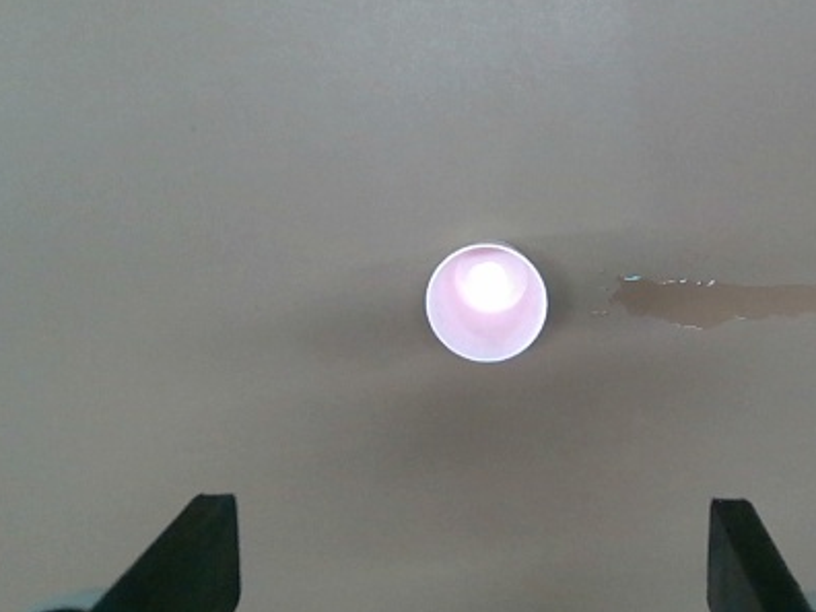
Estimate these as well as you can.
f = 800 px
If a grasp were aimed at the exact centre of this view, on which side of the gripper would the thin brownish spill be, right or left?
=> right
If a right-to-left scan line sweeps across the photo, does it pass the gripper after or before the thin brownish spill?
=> after
